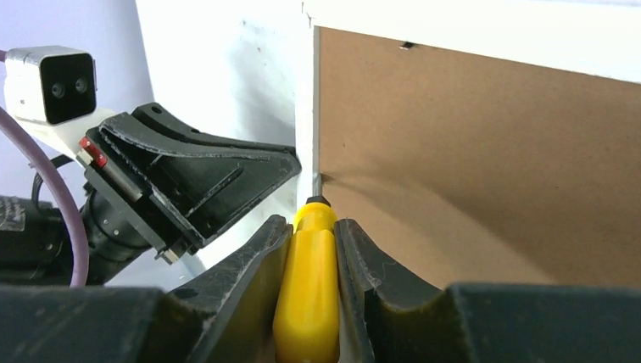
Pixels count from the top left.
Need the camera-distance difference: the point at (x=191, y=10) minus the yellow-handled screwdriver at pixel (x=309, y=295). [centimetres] 24.9 centimeters
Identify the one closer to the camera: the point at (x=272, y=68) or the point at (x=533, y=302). The point at (x=533, y=302)
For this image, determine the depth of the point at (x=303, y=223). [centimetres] 13.1 centimeters
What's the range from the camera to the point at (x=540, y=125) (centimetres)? 11.9 centimeters
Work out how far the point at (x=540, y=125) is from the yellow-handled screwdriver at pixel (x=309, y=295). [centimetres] 9.1 centimeters
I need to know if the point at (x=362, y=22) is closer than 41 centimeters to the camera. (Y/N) Y
